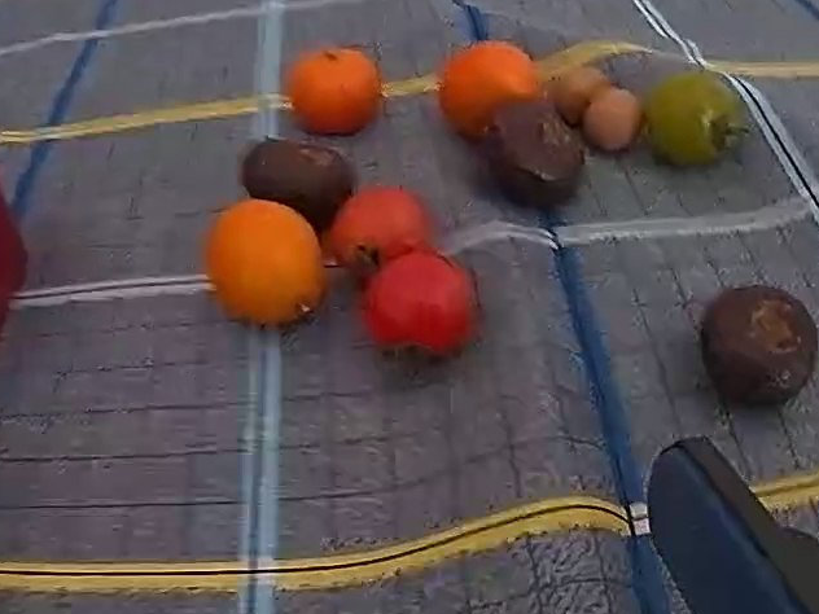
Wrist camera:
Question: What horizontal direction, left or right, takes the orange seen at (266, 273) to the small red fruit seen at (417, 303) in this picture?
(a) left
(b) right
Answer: b

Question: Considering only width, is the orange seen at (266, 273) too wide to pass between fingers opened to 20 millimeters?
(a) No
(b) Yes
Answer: b

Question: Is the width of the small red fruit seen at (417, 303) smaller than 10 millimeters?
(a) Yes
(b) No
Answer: b

